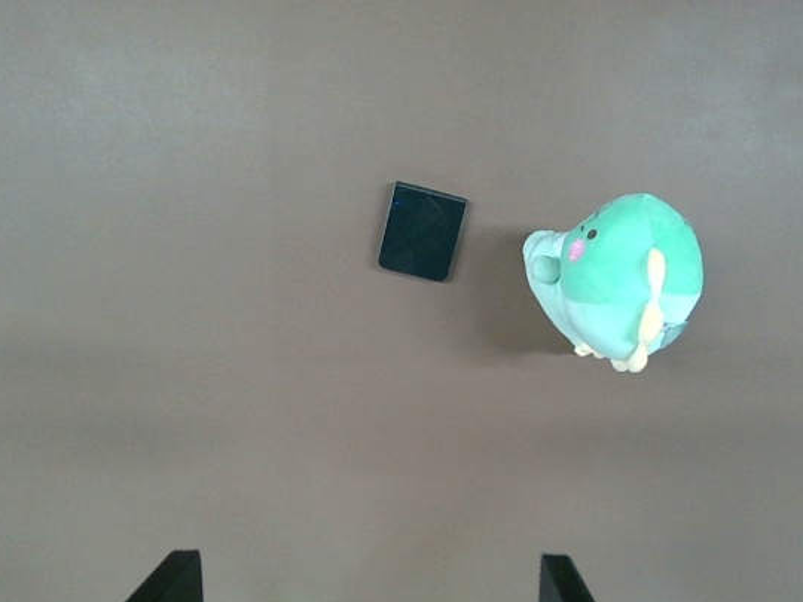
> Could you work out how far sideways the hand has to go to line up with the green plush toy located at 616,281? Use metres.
Close to 0.159 m right.
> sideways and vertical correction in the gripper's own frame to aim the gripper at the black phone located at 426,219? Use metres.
Move the gripper 0.026 m right and 0.149 m up.
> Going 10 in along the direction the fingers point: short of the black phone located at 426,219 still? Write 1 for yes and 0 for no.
1
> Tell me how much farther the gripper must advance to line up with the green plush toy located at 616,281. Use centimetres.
26.1 cm or so.
